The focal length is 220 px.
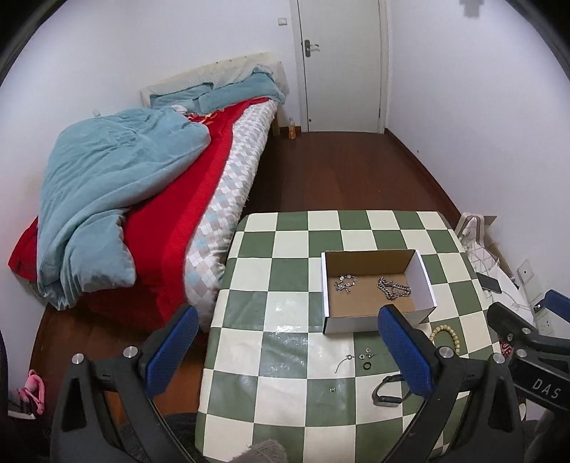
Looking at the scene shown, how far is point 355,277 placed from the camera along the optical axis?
407mm

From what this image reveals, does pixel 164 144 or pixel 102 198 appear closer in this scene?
pixel 102 198

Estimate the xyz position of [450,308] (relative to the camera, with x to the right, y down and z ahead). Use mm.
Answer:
(327, 133, 332)

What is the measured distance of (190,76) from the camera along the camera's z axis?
63.87 inches

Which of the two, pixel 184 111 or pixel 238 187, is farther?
pixel 184 111

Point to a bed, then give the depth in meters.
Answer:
(143, 199), 0.550 meters

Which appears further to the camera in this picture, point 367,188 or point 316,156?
point 316,156

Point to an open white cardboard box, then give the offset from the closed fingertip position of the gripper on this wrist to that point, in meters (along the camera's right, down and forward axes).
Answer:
(423, 277), offset (0.234, 0.027, 0.189)

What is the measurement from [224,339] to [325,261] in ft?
0.728

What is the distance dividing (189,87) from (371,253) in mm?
2389

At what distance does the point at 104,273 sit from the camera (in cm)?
35.3

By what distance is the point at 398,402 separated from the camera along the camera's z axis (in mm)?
237

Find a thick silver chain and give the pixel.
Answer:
(393, 288)

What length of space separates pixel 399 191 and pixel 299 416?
1474 mm

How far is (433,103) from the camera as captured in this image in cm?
106.1

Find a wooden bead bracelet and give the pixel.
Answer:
(444, 336)

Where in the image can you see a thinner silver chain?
(345, 282)

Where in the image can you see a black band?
(386,393)

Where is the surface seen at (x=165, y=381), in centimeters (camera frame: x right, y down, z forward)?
(-4.9, 5.7, 6.5)

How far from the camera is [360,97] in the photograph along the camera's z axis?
1.842 m

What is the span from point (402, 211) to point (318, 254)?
27.8 centimetres

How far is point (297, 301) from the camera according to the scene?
38.9 centimetres

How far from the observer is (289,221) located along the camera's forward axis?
0.538 m
